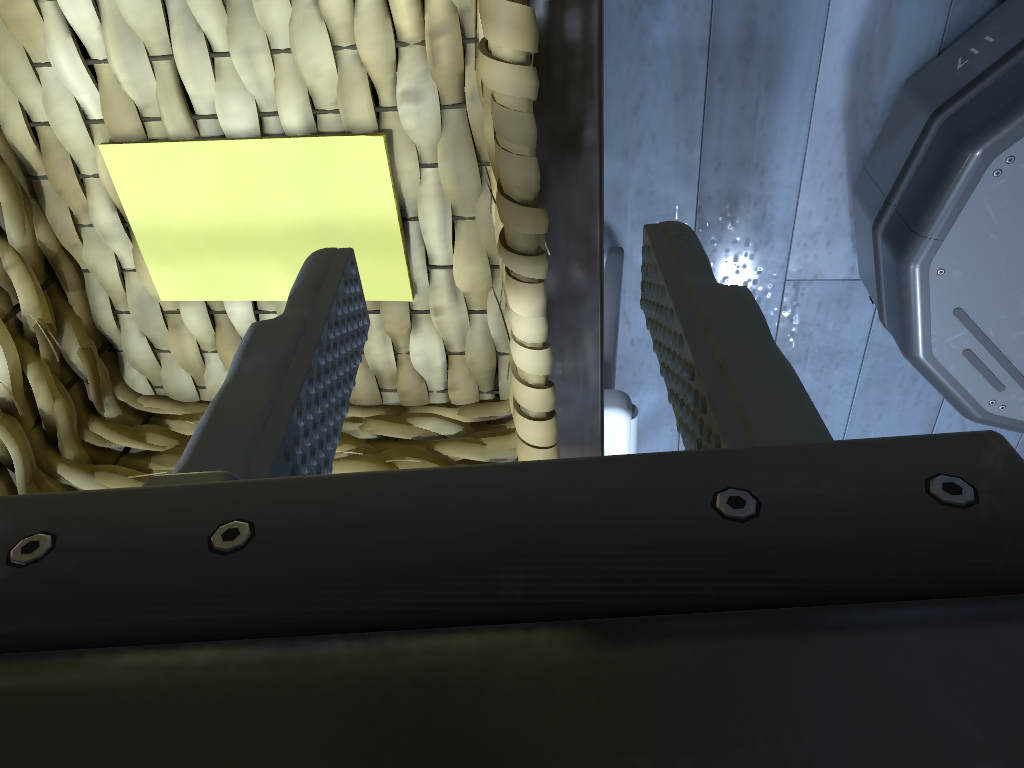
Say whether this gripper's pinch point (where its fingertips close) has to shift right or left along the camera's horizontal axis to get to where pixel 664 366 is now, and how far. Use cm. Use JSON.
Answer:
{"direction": "right", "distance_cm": 3.2}

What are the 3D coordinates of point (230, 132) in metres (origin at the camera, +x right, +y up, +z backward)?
(-0.117, 0.105, -0.304)

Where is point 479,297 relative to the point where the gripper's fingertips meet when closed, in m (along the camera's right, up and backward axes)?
(-0.013, 0.016, -0.176)

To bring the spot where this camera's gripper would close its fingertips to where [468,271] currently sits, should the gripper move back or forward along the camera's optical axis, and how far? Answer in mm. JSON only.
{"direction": "forward", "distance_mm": 166}

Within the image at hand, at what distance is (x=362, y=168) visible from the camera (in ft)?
0.988

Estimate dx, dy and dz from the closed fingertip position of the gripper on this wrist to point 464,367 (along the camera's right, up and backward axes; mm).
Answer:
(-21, -16, -201)

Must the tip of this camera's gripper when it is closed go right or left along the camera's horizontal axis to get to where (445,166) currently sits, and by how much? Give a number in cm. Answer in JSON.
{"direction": "left", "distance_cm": 2.5}

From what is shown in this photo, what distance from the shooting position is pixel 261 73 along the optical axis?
0.946ft

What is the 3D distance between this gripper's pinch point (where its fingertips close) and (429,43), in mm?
155

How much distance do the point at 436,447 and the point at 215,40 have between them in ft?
0.647

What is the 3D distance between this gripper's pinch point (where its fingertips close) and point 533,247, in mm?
28

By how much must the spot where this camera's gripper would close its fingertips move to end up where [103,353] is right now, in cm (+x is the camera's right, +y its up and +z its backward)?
(-21.3, -0.8, -22.2)

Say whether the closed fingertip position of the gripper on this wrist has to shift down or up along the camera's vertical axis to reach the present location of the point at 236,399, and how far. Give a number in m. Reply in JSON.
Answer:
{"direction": "down", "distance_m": 0.027}

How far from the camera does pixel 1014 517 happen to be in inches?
2.66

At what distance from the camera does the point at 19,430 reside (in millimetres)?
340

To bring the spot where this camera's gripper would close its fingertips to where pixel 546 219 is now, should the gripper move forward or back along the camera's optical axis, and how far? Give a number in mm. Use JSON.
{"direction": "forward", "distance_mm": 21}

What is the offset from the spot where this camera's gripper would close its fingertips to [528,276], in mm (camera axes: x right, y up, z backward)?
(7, 4, -27)

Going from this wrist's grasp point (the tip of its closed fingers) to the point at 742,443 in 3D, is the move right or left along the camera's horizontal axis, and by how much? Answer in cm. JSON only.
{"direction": "right", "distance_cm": 3.3}

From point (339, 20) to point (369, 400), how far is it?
0.180 metres

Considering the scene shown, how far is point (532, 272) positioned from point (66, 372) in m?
0.290
